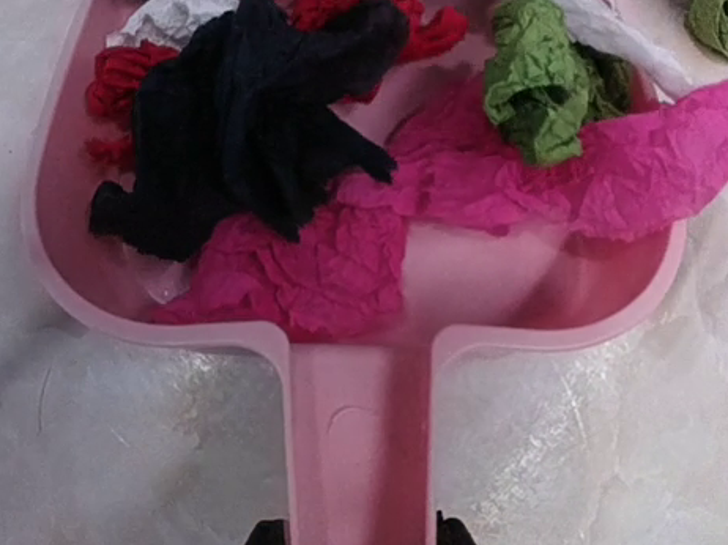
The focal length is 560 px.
Estimate, in the real 3D scene, the distance from the point at 193,3 to the point at 331,59. Report lengths in inches.
Answer:
1.6 inches.
Camera distance of the point at 331,59 in inches?
Answer:
3.9 inches.
Need depth of the point at 182,248 from the camera. Report lengths in inches.
Answer:
4.4 inches.
Tell me which of the point at 193,3 and the point at 350,419 is more distant from the lens.
Answer:
The point at 193,3.
